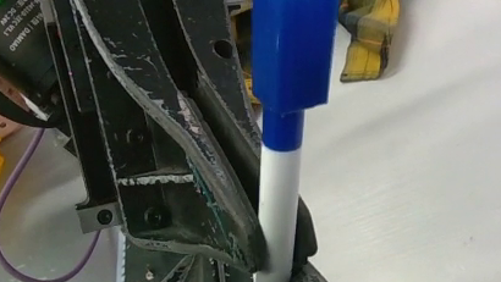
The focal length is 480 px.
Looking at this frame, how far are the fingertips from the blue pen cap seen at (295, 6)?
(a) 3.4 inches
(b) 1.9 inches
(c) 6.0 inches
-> (a)
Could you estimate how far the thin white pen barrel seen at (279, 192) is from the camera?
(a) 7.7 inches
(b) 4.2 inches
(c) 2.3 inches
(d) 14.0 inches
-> (b)
